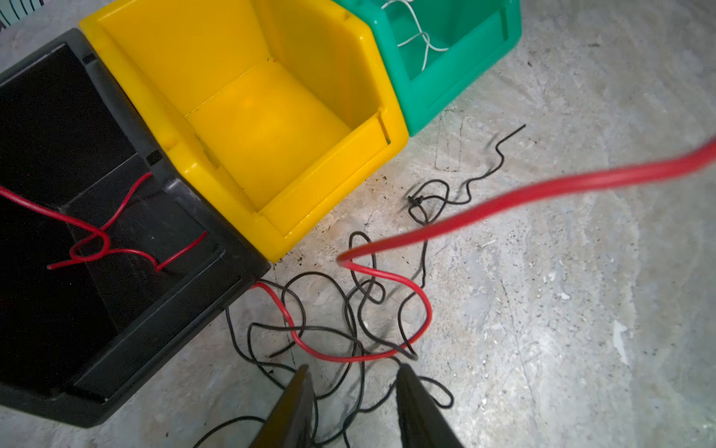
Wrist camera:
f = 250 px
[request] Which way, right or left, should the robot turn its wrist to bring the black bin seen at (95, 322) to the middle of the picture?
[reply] Left
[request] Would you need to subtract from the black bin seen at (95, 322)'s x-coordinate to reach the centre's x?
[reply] No
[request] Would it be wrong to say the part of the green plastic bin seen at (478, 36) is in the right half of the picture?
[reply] No
